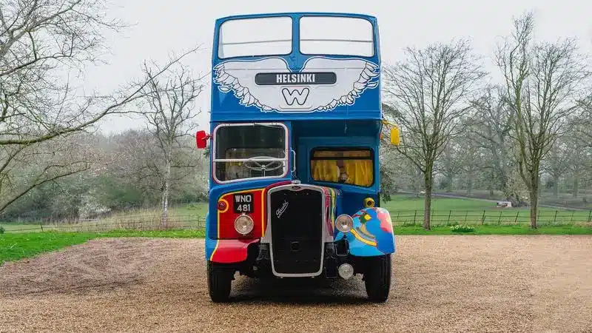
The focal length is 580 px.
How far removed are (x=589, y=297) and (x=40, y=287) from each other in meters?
8.55

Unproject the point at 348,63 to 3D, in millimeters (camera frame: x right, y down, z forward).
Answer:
(737, -1439, 8039)

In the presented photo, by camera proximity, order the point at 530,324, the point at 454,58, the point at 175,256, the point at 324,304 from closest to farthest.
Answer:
the point at 530,324
the point at 324,304
the point at 175,256
the point at 454,58

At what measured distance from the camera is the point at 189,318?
6.54 meters

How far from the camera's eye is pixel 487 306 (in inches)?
290

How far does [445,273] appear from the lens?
1107cm

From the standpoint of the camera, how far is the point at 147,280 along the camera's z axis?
10.2m

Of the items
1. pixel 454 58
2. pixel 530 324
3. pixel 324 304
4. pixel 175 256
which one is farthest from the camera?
pixel 454 58

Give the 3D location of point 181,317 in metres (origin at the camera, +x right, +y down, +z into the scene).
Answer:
(-1.31, 1.73, 6.63)

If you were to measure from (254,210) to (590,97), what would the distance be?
22.6 metres

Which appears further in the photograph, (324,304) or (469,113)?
(469,113)

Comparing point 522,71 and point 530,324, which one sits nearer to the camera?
point 530,324

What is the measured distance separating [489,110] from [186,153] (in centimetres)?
1872

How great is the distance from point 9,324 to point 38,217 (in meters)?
28.6

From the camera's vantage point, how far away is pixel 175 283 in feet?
32.3

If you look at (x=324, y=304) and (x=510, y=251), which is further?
(x=510, y=251)

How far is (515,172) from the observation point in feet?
118

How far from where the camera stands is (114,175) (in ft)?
105

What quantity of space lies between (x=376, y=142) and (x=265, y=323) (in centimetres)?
346

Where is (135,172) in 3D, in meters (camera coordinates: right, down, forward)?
(-9.09, 0.31, 32.56)

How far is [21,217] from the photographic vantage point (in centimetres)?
3316

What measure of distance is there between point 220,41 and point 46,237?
13685 mm

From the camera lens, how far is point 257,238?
7.39 m
